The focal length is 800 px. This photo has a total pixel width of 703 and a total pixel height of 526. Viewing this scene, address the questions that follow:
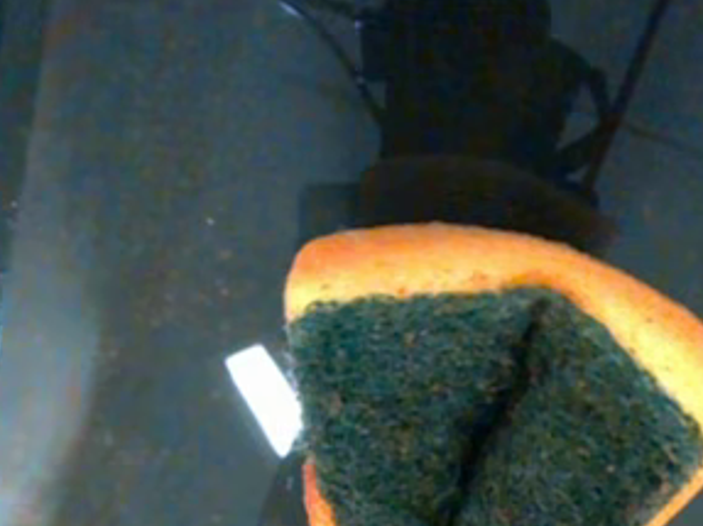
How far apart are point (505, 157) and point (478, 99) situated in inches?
0.41

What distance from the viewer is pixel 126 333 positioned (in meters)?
0.146

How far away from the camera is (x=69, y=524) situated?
0.158 meters

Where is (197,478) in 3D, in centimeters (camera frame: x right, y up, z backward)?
(-2.9, -4.1, -15.2)

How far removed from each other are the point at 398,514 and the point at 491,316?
0.082 feet

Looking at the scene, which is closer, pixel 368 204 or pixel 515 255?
pixel 515 255

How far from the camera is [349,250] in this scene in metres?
0.097

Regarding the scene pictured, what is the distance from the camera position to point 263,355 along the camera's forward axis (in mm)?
144

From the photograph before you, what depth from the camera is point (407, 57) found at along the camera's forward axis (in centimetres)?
12.9

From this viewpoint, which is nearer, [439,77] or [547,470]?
[547,470]

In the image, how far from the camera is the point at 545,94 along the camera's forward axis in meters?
0.128

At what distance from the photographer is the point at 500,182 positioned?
0.131 metres

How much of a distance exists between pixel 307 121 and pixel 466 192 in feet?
0.093

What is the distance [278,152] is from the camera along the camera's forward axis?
0.135 meters

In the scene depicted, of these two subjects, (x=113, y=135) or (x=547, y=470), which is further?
(x=113, y=135)

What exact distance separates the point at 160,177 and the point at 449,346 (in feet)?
0.225

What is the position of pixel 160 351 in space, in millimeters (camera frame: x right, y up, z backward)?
(-34, -16, -147)

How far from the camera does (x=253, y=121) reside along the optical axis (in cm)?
13.4

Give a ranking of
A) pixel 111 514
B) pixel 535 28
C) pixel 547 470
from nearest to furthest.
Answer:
1. pixel 547 470
2. pixel 535 28
3. pixel 111 514

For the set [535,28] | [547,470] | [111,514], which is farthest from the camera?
[111,514]

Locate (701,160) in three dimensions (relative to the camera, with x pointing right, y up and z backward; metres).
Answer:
(0.058, 0.017, -0.127)

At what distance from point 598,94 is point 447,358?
0.197ft
